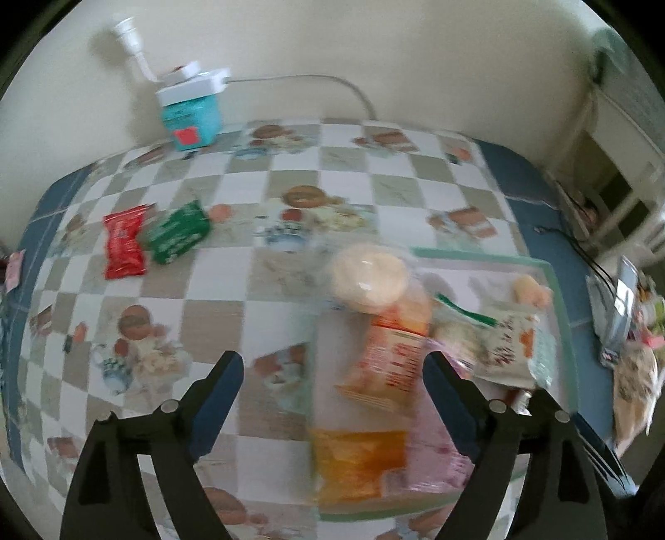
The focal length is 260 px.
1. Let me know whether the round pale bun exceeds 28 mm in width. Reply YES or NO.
YES.
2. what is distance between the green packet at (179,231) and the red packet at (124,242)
The distance is about 72 mm.
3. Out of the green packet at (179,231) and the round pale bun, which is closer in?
Pretty sure it's the round pale bun.
